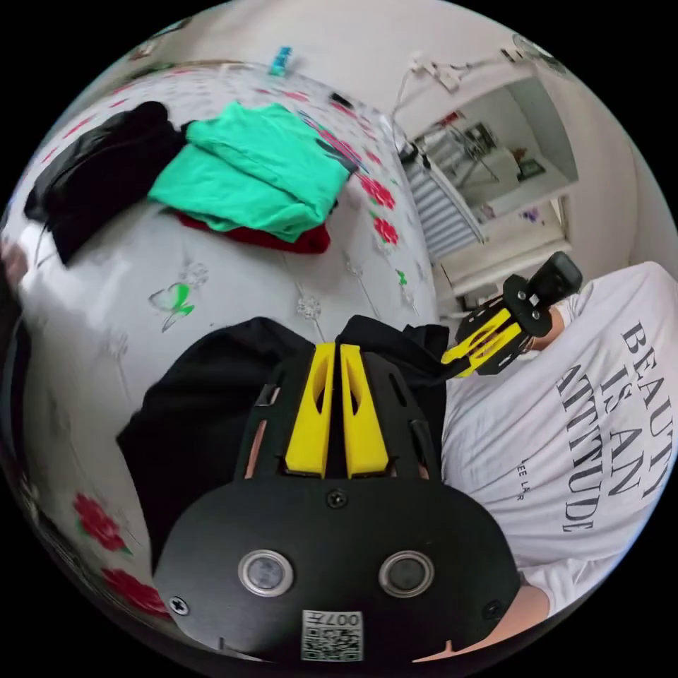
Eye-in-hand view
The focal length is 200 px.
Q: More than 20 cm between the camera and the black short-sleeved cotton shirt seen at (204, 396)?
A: no
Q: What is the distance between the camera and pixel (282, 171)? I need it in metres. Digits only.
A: 0.132
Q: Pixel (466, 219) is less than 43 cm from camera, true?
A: no
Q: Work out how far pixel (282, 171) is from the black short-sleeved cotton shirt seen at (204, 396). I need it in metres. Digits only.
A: 0.198
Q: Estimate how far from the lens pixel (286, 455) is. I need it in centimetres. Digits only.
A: 6.2
